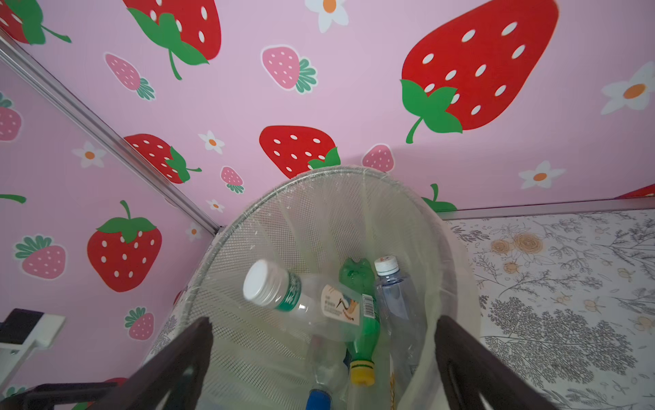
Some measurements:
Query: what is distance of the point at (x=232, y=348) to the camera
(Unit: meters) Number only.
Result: 0.264
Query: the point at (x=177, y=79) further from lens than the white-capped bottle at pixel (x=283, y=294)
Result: Yep
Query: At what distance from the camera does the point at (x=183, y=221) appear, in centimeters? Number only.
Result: 77.6
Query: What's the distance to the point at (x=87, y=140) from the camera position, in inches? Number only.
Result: 22.8
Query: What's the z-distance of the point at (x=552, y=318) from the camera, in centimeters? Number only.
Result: 33.2
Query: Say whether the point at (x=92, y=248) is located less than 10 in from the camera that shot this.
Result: Nope
